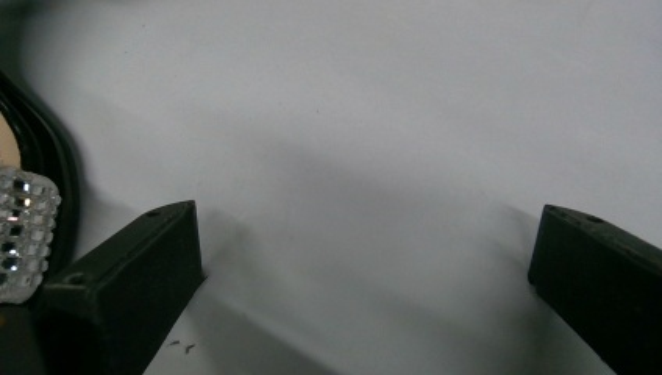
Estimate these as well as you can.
Q: quick check: the spot at <348, 347> or the spot at <141, 321> closer to cam? Answer in a sentence.
A: The spot at <141, 321> is nearer.
Q: What depth would a depth sensor at the camera report for the spot at <286, 205> in metres? Answer in a sentence.
A: The camera is 0.111 metres from the spot at <286, 205>.
Q: Under 0.063 metres from the camera, the spot at <381, 269>?
A: no
Q: Can you tell how far the spot at <458, 330> is from the camera in metres? Answer in a sentence.
A: I'd say 0.098 metres.
Q: Distance between the spot at <364, 219> and the spot at <348, 347> please
Give it in metres. Answer in a sentence.
A: They're about 0.038 metres apart.
Q: I want to know how far the spot at <569, 185> is from the camera. Give it in metres. Answer in a sentence.
A: I'd say 0.117 metres.
